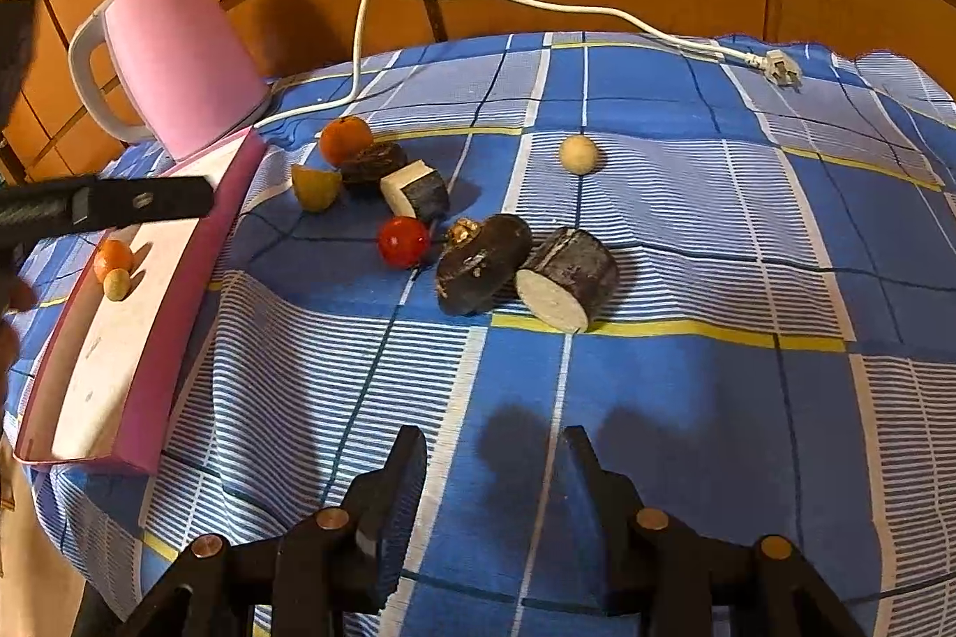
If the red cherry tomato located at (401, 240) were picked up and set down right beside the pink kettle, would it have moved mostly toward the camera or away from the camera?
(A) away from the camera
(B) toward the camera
A
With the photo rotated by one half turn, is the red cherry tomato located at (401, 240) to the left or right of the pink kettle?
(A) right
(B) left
B
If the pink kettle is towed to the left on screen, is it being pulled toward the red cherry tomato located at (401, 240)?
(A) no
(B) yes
A
